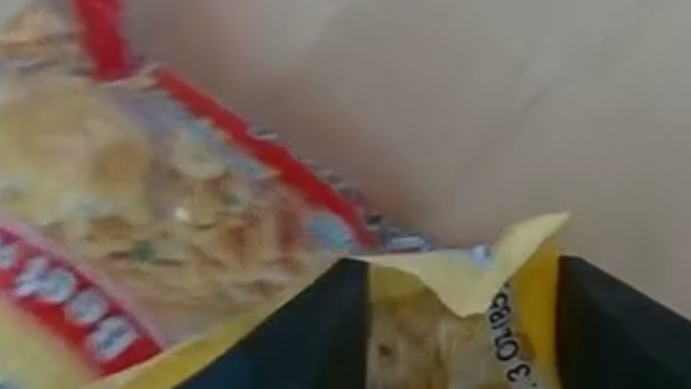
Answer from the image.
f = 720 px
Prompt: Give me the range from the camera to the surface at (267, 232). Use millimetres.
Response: 134 millimeters

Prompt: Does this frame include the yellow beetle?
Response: no

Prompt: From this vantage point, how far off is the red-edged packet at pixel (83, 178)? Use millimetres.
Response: 139 millimeters

